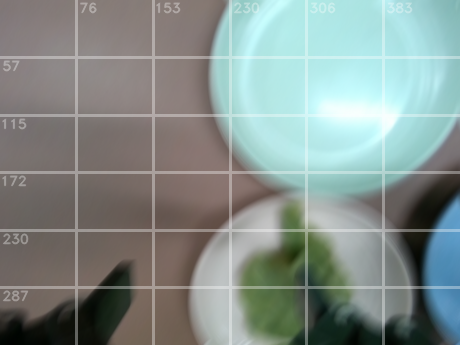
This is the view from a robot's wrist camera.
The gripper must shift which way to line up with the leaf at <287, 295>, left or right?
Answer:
Right.
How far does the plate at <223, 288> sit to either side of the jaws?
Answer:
2 millimetres to the right.
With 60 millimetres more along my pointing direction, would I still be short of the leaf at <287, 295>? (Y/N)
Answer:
Y.
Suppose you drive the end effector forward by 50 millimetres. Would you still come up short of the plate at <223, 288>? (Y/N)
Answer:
Y.
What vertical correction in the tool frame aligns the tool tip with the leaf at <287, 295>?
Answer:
60 millimetres down.
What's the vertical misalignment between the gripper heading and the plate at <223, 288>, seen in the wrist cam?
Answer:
54 millimetres down.
